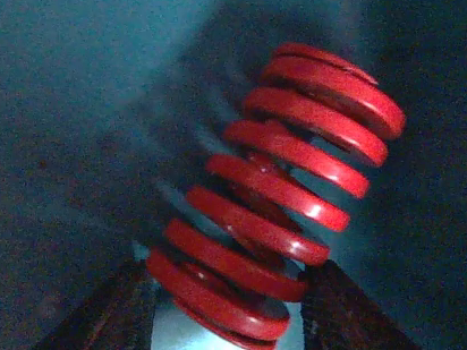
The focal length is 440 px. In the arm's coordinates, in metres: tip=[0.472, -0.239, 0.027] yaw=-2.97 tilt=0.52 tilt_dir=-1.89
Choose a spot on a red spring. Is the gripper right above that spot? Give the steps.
Red spring: at (232, 289)
Where the gripper would land: (225, 279)
Gap right in the picture ≈ -0.002 m
Gap up in the picture ≈ 0.001 m
Picture right, in the arm's axes = (cos(yaw), sin(yaw)) = (cos(-2.97), sin(-2.97)) = (-0.985, -0.171)
Picture up, in the arm's axes = (-sin(yaw), cos(yaw)) = (0.171, -0.985)
Move = gap right · picture right + gap up · picture up = -0.002 · (-0.985, -0.171) + 0.001 · (0.171, -0.985) = (0.002, -0.001) m
Target = tip + move = (0.472, -0.239) + (0.002, -0.001) = (0.474, -0.240) m
Distance to move = √(0.002² + (-0.001)²) = 0.002 m
Lined up (within 0.02 m)? 0.002 < 0.02, so yes
